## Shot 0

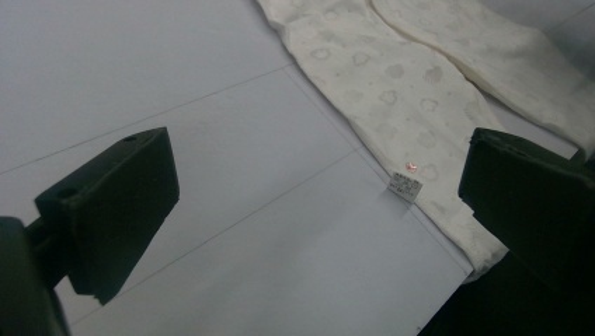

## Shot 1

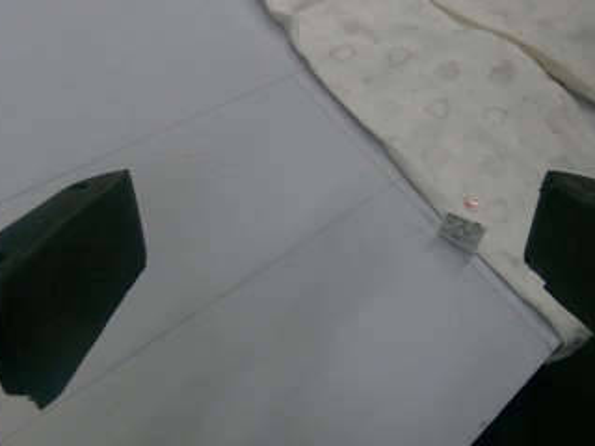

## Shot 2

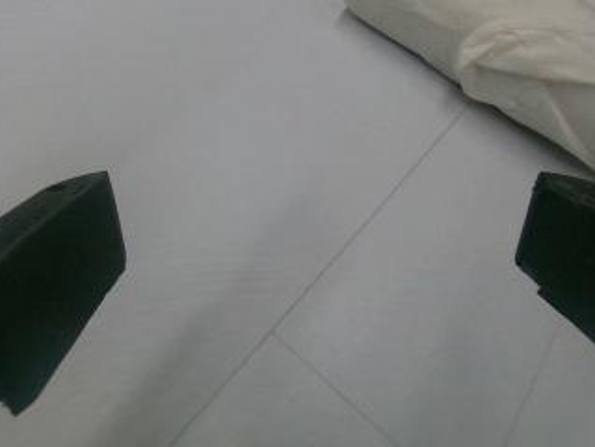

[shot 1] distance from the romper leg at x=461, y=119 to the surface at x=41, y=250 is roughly 23.0 cm
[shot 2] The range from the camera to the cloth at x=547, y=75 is 19.3 cm.
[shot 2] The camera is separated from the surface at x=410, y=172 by 19.4 cm.
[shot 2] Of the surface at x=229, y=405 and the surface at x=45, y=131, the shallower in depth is the surface at x=229, y=405.
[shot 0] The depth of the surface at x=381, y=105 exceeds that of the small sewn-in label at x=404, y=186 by 4.6 cm.
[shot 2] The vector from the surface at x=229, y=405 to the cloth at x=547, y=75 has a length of 20.3 cm.
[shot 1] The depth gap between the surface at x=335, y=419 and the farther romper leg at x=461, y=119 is 8.1 cm.
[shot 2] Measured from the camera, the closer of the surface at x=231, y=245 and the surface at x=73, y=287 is the surface at x=73, y=287.
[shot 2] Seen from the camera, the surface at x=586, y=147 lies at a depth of 20.6 cm.
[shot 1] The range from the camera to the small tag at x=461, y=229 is 18.7 cm.
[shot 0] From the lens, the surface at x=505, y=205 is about 7.6 cm away.
